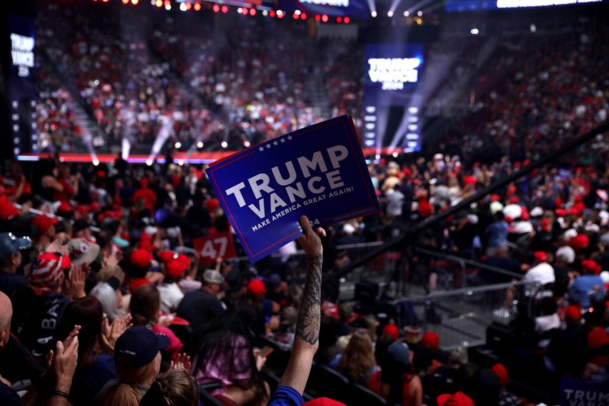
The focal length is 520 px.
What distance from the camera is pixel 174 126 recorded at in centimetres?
2397

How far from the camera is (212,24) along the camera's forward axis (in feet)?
105

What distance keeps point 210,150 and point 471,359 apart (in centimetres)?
1864

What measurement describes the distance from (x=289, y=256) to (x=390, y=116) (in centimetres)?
1336

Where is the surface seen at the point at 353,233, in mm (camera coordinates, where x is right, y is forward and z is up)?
(1032, 10836, -633)

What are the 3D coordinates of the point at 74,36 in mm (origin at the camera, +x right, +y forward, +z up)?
(-12445, 27828, 9009)

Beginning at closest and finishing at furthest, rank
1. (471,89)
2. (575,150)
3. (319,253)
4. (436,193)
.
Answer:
(319,253) → (436,193) → (575,150) → (471,89)

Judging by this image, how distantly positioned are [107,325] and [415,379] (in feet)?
7.76

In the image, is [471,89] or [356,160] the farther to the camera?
[471,89]

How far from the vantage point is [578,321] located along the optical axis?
565cm

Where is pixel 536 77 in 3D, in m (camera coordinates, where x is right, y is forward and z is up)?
(11.80, 26.23, 6.39)

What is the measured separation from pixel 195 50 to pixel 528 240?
24884 mm

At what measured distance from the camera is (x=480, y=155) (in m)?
22.8

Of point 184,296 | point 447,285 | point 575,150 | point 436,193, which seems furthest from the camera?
point 575,150

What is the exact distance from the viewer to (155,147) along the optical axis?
23016 mm

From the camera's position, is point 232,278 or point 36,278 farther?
point 232,278

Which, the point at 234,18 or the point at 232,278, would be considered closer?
the point at 232,278

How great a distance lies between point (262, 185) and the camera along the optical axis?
248cm

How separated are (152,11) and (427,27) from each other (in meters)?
18.6

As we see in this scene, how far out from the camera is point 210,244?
22.3ft

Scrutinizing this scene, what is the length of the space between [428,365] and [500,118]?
2309 cm

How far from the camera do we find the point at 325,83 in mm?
30250

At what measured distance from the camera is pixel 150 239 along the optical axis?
7.39 m
